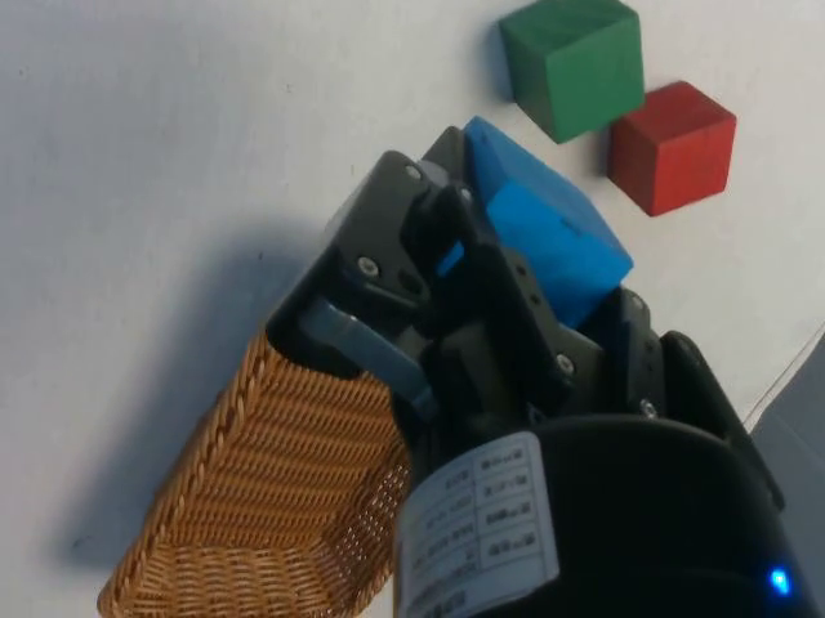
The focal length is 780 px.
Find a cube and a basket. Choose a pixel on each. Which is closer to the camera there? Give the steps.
Cube: pixel (672, 147), depth ≈ 41.9 cm
Basket: pixel (271, 520), depth ≈ 55.8 cm
Comparison: 41.9 < 55.8
Answer: cube
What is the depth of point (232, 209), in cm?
40.4
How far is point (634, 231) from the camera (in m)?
0.52
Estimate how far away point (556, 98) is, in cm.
37.2
